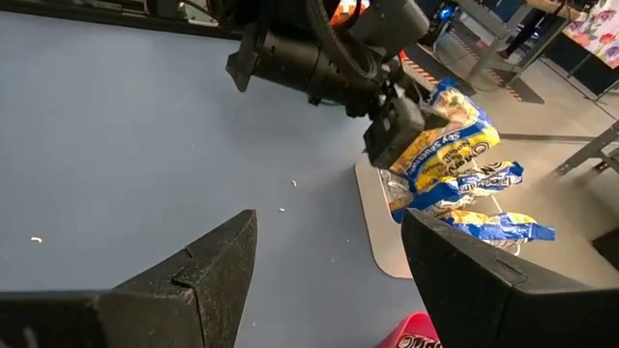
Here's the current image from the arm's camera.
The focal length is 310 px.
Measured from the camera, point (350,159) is 46.2cm away.
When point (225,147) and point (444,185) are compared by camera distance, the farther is point (225,147).
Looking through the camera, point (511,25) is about 285.1cm away.
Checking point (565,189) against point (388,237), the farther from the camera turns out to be point (565,189).
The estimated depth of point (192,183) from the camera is 34.9cm.
